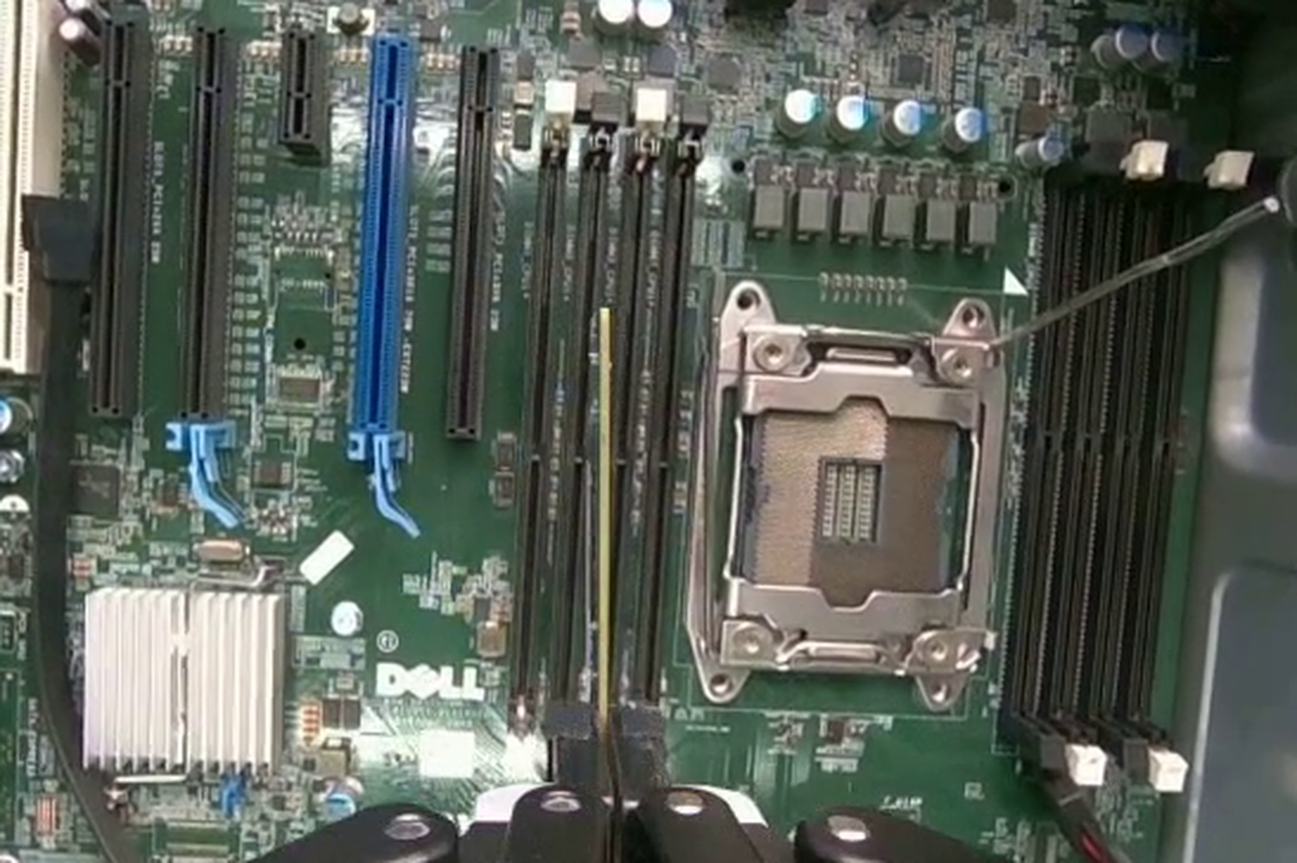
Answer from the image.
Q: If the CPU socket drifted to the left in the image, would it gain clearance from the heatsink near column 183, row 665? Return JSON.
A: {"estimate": "no"}
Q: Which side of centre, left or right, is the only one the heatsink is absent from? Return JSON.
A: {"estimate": "right"}
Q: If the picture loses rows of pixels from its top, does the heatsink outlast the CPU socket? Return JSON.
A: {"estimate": "yes"}
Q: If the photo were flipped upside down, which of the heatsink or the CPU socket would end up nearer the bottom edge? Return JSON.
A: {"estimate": "the CPU socket"}
